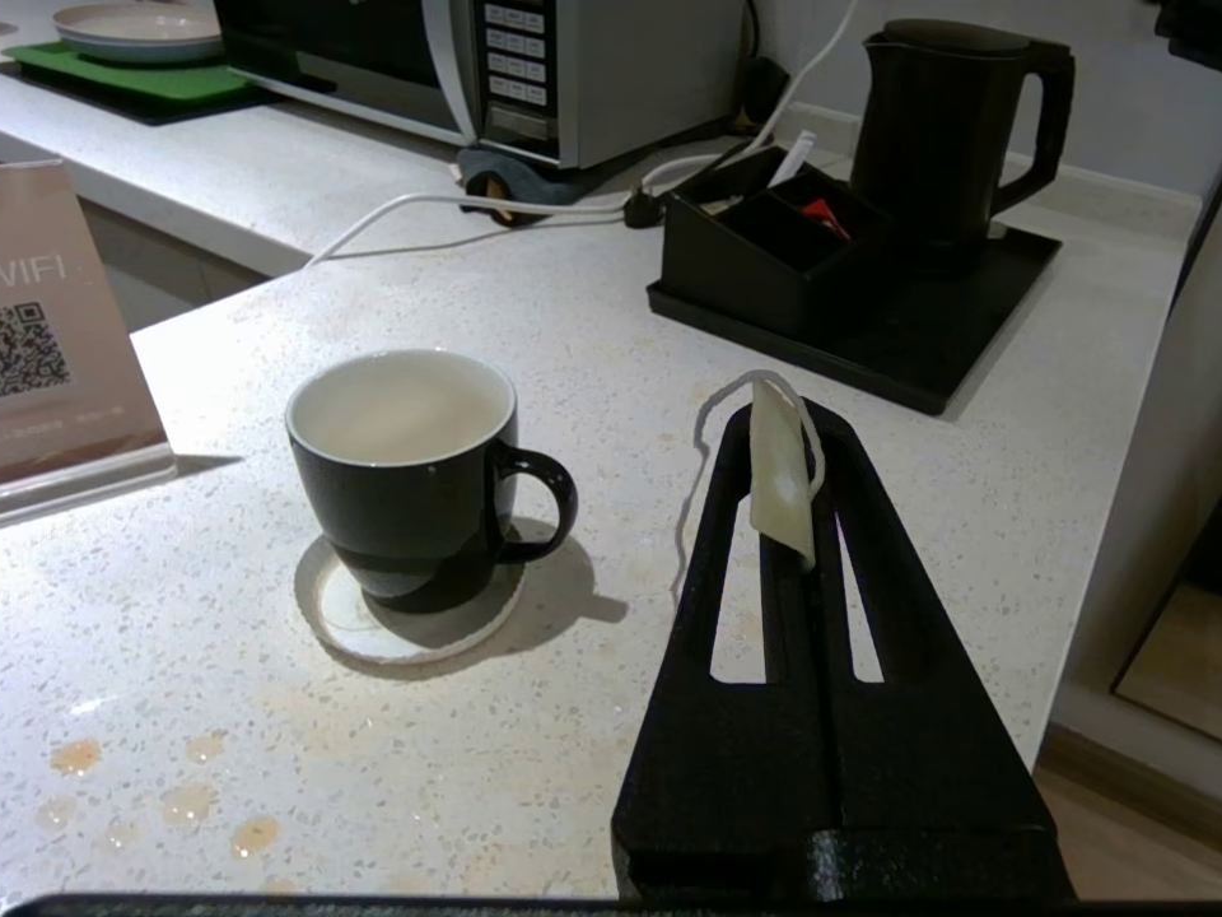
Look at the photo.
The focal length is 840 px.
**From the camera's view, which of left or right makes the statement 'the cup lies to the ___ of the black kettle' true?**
Left

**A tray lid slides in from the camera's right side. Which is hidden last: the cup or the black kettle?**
The cup

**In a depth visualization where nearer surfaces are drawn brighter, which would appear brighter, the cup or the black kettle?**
The cup

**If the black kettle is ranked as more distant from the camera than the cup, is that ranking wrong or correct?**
Correct

